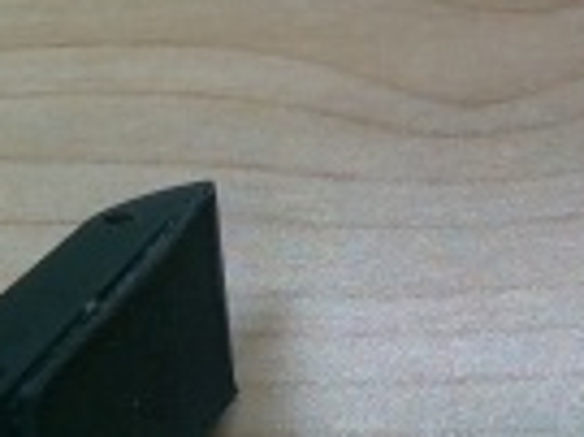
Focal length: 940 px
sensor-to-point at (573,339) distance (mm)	101
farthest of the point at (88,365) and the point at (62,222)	point at (62,222)
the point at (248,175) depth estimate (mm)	119
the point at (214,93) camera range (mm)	126
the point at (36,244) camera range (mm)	121
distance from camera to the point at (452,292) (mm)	106
